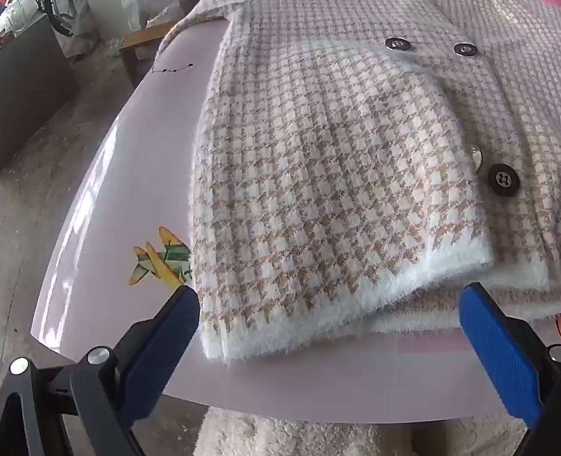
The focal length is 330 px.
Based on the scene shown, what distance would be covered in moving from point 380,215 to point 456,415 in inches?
5.57

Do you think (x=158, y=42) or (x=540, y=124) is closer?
(x=540, y=124)

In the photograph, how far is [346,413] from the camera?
169 mm

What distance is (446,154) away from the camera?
0.185 meters

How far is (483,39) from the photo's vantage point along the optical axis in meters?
0.299

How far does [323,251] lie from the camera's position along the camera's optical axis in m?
0.195

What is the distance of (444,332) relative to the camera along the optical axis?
18.1 cm

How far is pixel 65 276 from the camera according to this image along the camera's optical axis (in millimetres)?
225

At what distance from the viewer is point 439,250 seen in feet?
0.563

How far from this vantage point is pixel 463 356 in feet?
0.565

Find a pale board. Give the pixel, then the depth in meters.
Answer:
[126,158], 0.264 meters

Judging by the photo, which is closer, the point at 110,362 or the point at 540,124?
the point at 110,362

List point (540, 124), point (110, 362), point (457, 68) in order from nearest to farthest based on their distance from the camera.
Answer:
point (110, 362) → point (540, 124) → point (457, 68)

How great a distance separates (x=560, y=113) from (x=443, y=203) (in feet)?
0.744

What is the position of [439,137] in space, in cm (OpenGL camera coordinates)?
(10.5, 6.0, -19.3)

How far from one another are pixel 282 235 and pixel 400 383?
4.63 inches

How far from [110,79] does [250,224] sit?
4.406 feet

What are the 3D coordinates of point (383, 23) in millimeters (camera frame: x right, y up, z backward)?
(112, 237, -311)
